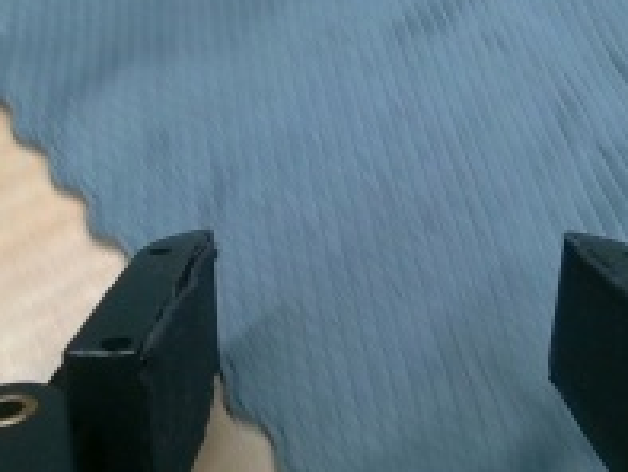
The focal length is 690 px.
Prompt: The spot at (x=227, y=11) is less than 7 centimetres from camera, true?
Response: no

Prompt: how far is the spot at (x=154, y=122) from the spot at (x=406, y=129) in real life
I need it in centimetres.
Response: roughly 5.0 centimetres

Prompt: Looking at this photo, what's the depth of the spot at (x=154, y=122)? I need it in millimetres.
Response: It's 137 millimetres away.

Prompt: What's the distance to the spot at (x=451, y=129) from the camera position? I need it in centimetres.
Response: I'd estimate 14.0 centimetres.

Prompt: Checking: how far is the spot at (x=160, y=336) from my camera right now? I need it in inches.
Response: Its depth is about 2.8 inches.

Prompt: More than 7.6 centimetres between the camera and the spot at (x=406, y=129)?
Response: yes

